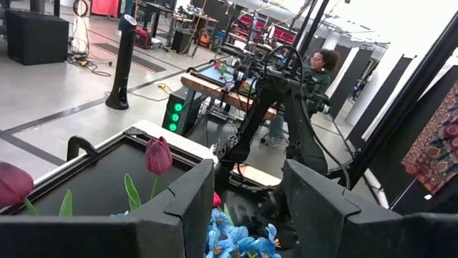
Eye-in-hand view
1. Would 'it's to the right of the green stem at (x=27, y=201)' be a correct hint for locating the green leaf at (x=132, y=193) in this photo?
yes
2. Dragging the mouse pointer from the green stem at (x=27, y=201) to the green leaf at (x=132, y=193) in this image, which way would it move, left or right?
right
